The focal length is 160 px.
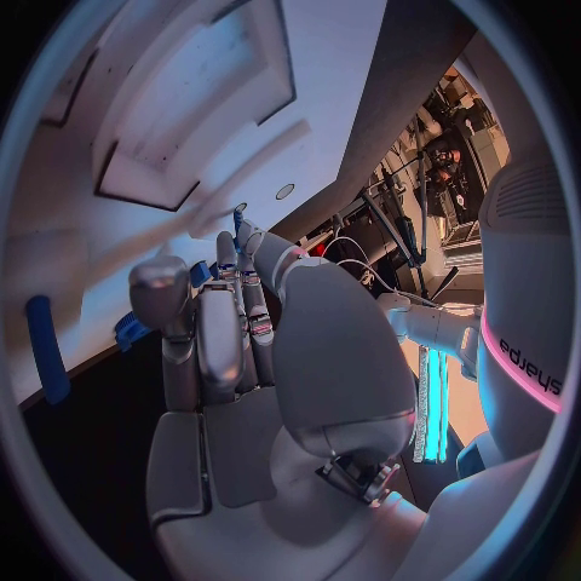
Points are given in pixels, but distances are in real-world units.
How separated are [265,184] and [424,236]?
71.1 centimetres

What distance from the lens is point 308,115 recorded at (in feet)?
0.269

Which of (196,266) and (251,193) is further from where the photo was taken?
(196,266)

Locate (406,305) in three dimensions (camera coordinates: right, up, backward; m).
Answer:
(0.345, -0.037, -0.389)

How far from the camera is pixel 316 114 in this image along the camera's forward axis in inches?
3.32

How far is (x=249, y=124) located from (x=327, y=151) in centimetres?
11.8

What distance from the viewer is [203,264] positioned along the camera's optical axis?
16.9 centimetres

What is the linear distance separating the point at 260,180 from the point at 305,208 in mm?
211

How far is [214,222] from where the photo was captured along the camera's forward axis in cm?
12.3

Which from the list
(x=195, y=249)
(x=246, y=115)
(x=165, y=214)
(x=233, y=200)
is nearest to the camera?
(x=246, y=115)

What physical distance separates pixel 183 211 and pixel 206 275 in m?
0.082

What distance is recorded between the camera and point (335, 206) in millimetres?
470

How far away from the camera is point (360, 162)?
23.3 cm

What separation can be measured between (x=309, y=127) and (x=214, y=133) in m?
0.078

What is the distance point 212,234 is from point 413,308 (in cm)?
50.8

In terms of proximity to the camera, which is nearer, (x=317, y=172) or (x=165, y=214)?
(x=165, y=214)

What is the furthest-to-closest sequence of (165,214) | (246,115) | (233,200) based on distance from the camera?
(233,200) → (165,214) → (246,115)

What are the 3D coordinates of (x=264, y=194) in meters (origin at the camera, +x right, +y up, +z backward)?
(-0.019, 0.069, -0.137)

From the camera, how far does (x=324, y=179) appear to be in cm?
20.5

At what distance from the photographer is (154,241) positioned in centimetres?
9.2

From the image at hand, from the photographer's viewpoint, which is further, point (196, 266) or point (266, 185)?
point (196, 266)

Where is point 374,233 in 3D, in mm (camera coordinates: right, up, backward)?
(833, 424, -1350)

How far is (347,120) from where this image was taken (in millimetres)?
103
